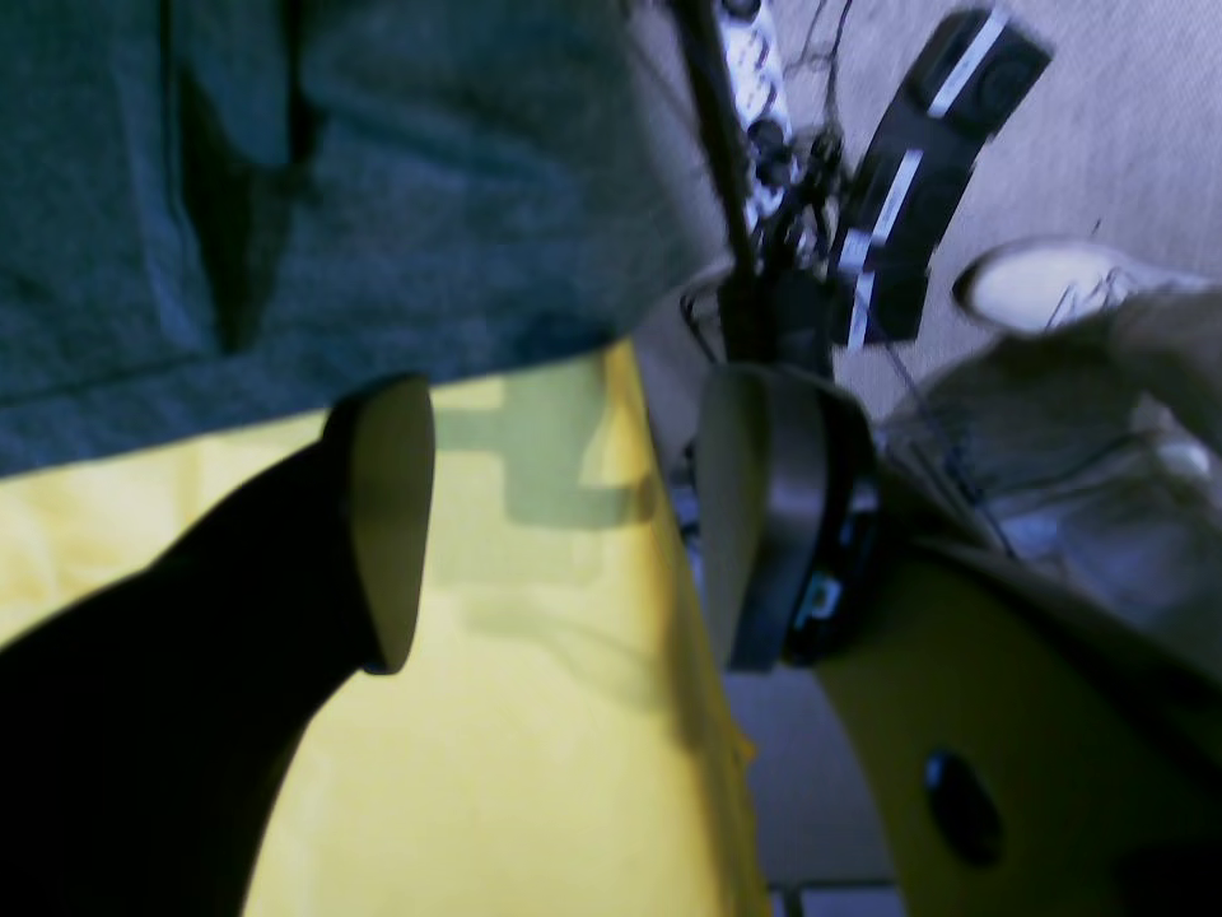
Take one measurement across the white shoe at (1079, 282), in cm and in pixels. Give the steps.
Actual size ~ 10.0 cm
Endpoints: (1067, 239), (1089, 316)
Size in the image = sqrt((1089 - 1067)**2 + (316 - 239)**2) = 80 px
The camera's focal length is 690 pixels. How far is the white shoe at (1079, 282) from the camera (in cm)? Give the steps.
Depth = focal length * actual size / size in the image = 690 * 10.0 / 80 = 86.2 cm
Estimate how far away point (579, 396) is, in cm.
17.7
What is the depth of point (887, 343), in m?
0.905
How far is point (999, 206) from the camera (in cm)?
84.5
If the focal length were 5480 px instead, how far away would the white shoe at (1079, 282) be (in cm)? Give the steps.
Depth = focal length * actual size / size in the image = 5480 * 10.0 / 80 = 685.0 cm
